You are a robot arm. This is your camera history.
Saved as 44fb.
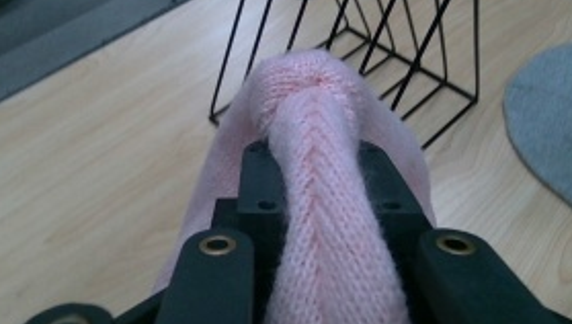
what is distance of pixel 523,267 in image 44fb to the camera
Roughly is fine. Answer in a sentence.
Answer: Along the camera's viewing axis, pixel 523,267 in image 44fb is 318 mm out.
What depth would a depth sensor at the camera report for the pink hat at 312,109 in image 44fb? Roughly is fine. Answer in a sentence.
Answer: The estimated depth of the pink hat at 312,109 in image 44fb from the camera is 97 mm.
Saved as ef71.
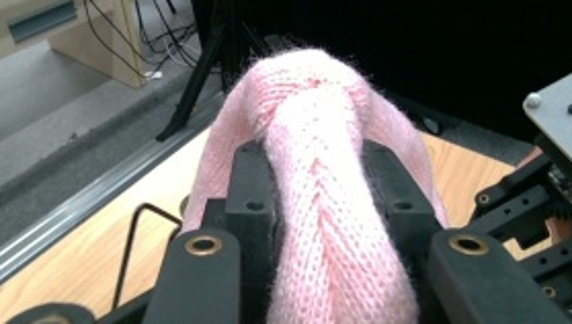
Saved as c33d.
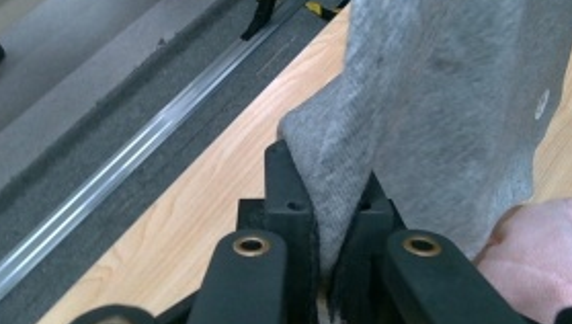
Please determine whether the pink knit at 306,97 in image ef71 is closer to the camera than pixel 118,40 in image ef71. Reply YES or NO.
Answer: YES
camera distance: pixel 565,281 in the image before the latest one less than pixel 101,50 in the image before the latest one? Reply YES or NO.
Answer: YES
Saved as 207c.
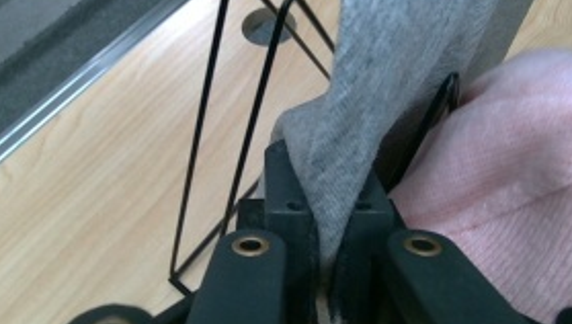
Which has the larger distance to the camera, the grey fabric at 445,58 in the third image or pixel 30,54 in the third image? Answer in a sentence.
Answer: Depth comparison of the grey fabric at 445,58 in the third image and pixel 30,54 in the third image: the farther is pixel 30,54 in the third image.
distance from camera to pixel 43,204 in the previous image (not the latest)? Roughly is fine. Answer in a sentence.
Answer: The distance from the camera to pixel 43,204 in the previous image (not the latest) is 1186 mm.
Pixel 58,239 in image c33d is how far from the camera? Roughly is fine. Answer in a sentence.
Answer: The camera sees pixel 58,239 in image c33d at a depth of 1133 mm.
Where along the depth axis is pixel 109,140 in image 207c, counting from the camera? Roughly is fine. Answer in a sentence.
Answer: The estimated depth of pixel 109,140 in image 207c from the camera is 344 mm.
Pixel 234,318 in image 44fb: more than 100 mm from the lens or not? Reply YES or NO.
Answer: NO
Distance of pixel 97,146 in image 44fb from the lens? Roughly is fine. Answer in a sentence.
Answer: Pixel 97,146 in image 44fb appears at a camera distance of 394 mm.
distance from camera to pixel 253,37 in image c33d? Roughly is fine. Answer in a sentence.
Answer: Pixel 253,37 in image c33d sits 1434 mm from the camera.
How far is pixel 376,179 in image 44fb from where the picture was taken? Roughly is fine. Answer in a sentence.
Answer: The depth at pixel 376,179 in image 44fb is 92 mm.
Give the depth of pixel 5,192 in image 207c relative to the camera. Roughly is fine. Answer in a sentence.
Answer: The depth at pixel 5,192 in image 207c is 325 mm.
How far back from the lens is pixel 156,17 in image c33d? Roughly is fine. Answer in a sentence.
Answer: Measured from the camera, pixel 156,17 in image c33d is 1544 mm away.
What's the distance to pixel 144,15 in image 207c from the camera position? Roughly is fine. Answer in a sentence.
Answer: Seen from the camera, pixel 144,15 in image 207c lies at a depth of 1224 mm.
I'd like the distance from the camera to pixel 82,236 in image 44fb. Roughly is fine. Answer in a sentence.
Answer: The estimated depth of pixel 82,236 in image 44fb from the camera is 339 mm.
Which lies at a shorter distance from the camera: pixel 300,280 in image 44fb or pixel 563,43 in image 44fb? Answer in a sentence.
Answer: Comparing how far pixel 300,280 in image 44fb and pixel 563,43 in image 44fb are from the camera, the nearer is pixel 300,280 in image 44fb.
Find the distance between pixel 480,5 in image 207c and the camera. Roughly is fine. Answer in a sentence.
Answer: The range from the camera to pixel 480,5 in image 207c is 125 mm.
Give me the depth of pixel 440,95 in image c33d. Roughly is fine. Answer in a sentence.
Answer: Measured from the camera, pixel 440,95 in image c33d is 149 mm away.
